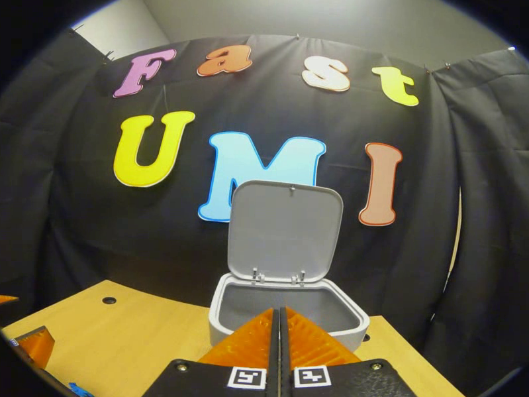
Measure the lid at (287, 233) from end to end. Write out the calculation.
Real size ≈ 18.5 cm
Edges: (228, 227), (337, 238)
Apparent size = √((337 − 228)² + (238 − 227)²) = 110 px
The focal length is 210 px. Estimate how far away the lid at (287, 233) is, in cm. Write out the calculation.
Distance from the camera = focal length × real size ÷ apparent size = 210 × 18.5 ÷ 110 = 35.3 cm
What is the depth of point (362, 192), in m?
0.596
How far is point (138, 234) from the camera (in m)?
0.568
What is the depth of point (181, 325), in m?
0.500
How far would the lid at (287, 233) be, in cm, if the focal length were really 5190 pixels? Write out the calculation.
Distance from the camera = focal length × real size ÷ apparent size = 5190 × 18.5 ÷ 110 = 872.9 cm
